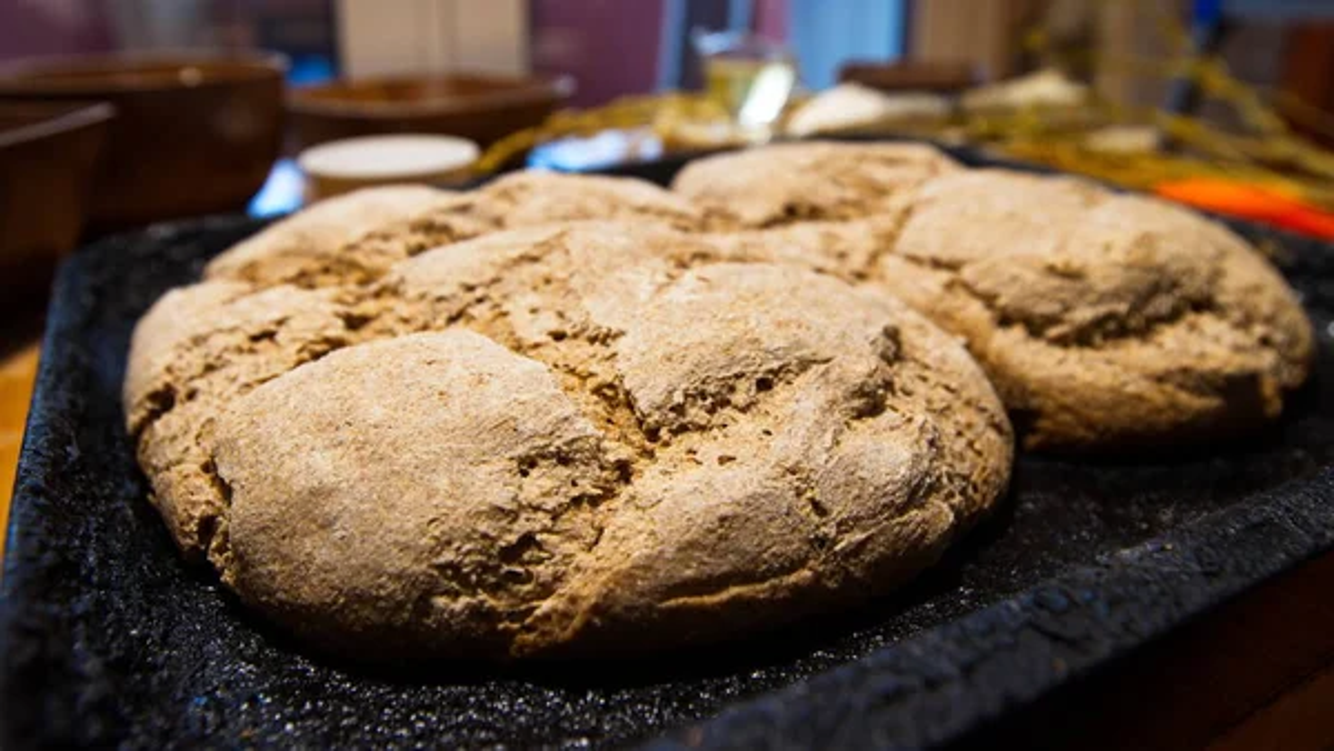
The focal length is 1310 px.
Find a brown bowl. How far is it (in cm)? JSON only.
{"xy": [425, 107], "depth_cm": 87.1}
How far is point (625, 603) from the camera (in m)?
0.479
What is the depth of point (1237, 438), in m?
0.606
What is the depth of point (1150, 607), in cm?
44.4
